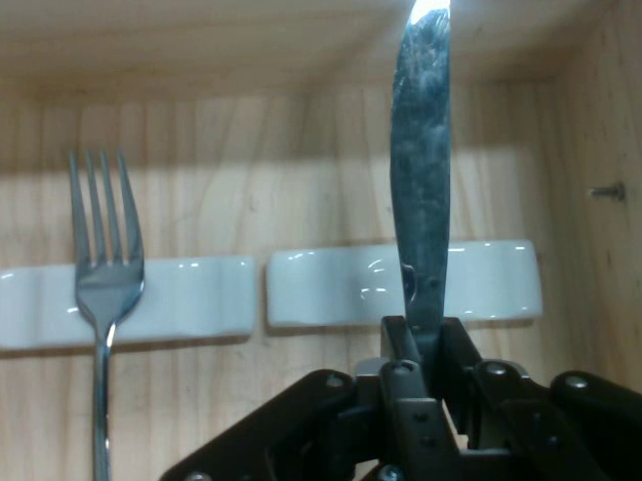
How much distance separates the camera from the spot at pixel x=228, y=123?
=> It's roughly 28.7 cm from the lens.
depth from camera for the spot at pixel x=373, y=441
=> 13.6 cm from the camera.
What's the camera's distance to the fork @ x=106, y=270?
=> Its depth is about 25.6 cm.
